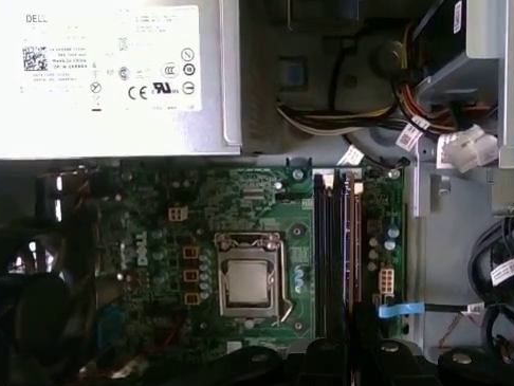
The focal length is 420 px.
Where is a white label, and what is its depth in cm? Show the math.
Pixel: (103, 59)
Endpoints: (20, 58), (200, 58)
Size in pixels = 200 − 20 = 180 px
Physical size ≈ 7.6 cm
Distance from the camera = focal length × physical size / size in pixels = 420 × 7.6 / 180 = 17.7 cm
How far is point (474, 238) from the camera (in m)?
0.335
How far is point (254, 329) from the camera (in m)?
0.328
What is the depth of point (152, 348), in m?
0.332
